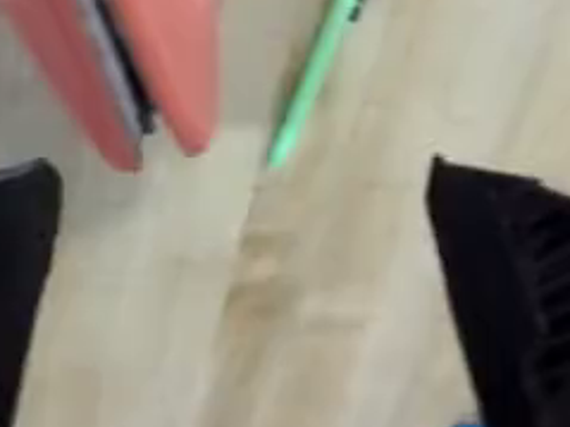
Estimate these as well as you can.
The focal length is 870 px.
1. Along the viewing direction, how far away is the surface at [330, 280]? No need to be exact. Tell me briefly.
Around 50 centimetres.
2. What is the true 3D distance from the surface at [91, 44] to the surface at [215, 399]? No need to be exact. Tell me briefly.
Approximately 29 centimetres.
3. Judging from the image, how far is the surface at [330, 280] from the surface at [552, 328]? No need to be exact. Tell me briefly.
Roughly 35 centimetres.
4. Please give distance of the surface at [351, 425] from the surface at [327, 337]. No need to be exact. Tell me briefly.
Roughly 8 centimetres in a straight line.
5. Is the surface at [351, 425] further back in the scene than the surface at [91, 44]?
yes
6. Which lies at the greater depth: the surface at [215, 399] or the surface at [430, 79]? Tell me briefly.
My answer is the surface at [215, 399].
